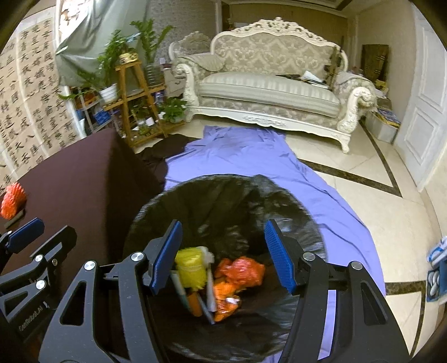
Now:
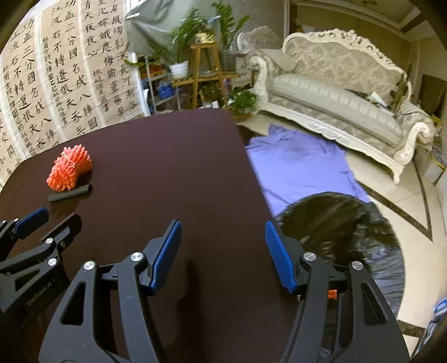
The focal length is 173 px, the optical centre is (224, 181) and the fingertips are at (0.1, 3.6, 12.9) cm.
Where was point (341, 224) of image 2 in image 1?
[232, 205]
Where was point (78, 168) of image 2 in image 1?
[16, 199]
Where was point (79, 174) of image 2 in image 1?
[18, 203]
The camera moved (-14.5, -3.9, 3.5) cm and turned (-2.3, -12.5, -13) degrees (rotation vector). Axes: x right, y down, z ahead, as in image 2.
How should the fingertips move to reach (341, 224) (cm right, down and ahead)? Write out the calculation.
Match in image 1: (232, 205)
Lens distortion: too large to triangulate
Estimated depth ≈ 25.8 cm
Right of the camera ≈ 21.5 cm
Down from the camera ≈ 7.9 cm
From the fingertips = (right, down, depth) − fingertips = (21.5, 7.9, 25.8) − (0.1, 3.6, 12.9) = (21.4, 4.3, 12.9) cm
Would the fingertips close on that exact spot? no
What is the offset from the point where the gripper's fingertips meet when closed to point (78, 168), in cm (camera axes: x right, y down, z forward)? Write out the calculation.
Match in image 1: (16, 199)
Lens distortion: too large to triangulate
Estimated depth ≈ 17.6 cm
Right of the camera ≈ -20.2 cm
Down from the camera ≈ -1.7 cm
From the fingertips = (right, down, depth) − fingertips = (-20.2, -1.7, 17.6) − (0.1, 3.6, 12.9) = (-20.3, -5.3, 4.7) cm
Would the fingertips close on that exact spot? no
